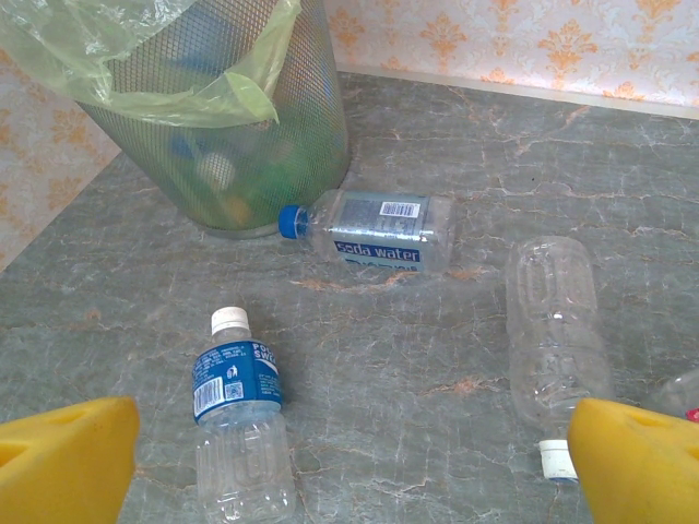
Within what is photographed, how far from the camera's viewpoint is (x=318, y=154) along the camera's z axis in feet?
1.34

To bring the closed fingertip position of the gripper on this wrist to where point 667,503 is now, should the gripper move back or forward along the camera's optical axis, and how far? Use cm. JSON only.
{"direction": "back", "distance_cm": 2.7}

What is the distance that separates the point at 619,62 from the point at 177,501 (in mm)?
592

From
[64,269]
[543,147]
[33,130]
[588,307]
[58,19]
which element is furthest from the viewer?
[33,130]

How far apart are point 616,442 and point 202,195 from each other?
1.254 feet

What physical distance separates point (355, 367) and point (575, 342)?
0.17 m

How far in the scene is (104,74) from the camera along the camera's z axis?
24.9 cm

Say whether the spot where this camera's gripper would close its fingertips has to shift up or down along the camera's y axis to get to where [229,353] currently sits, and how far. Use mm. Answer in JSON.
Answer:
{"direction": "down", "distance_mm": 34}

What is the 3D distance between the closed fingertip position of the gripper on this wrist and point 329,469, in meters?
0.25

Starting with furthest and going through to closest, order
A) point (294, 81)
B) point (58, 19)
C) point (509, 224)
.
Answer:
point (509, 224) → point (294, 81) → point (58, 19)

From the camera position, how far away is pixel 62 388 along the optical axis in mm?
401

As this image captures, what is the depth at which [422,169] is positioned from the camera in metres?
0.46

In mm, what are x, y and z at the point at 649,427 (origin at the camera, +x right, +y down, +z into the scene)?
(54, 31, 77)

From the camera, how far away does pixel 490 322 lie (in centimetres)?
34.9

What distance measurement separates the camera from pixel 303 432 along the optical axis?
33.2 cm

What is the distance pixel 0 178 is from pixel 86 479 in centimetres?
63.9

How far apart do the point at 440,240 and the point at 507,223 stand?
93mm

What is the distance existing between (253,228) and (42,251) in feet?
0.94

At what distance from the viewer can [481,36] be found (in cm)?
50.3

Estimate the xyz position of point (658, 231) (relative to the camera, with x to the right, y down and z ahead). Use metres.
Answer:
(0.261, -0.023, 0.363)

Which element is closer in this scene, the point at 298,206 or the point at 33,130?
the point at 298,206

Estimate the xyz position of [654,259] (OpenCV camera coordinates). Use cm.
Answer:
(24.9, 0.1, 35.0)

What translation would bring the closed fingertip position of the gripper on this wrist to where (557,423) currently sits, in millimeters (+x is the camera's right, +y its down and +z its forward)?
(124, 66, 166)

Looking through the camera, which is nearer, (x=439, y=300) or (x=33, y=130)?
(x=439, y=300)

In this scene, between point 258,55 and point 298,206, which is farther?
point 298,206

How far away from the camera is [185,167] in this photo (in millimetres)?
364

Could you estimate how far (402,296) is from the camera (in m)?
0.38
